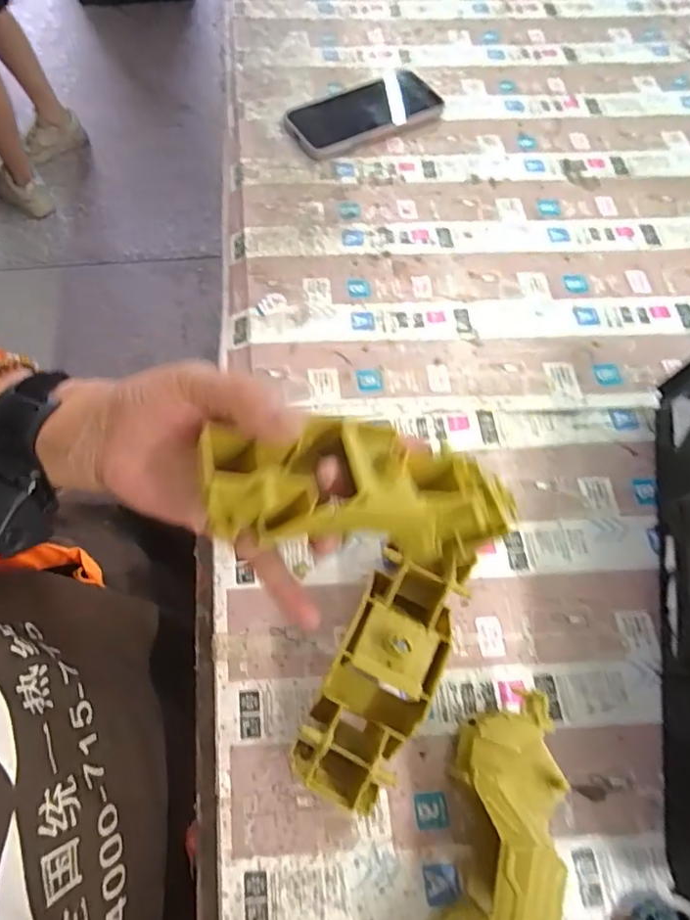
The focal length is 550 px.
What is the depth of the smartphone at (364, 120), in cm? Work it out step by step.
Edge pixels: (294, 139), (433, 89)
Physical span parallel to the image plane ≈ 15.6 cm
Apparent span = √((433 - 294)² + (139 - 89)²) = 148 px
Distance = focal length · physical span / apparent span = 550 · 15.6 / 148 = 58.0 cm
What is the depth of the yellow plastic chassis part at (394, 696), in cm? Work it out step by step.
Edge pixels: (474, 552), (350, 811)
Physical span parallel to the image plane ≈ 17.4 cm
Apparent span = √((474 - 350)² + (811 - 552)²) = 287 px
Distance = focal length · physical span / apparent span = 550 · 17.4 / 287 = 33.3 cm
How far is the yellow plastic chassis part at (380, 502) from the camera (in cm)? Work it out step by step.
Edge pixels: (201, 472), (515, 506)
Physical span parallel to the image plane ≈ 15.9 cm
Apparent span = √((515 - 201)² + (506 - 472)²) = 316 px
Distance = focal length · physical span / apparent span = 550 · 15.9 / 316 = 27.7 cm
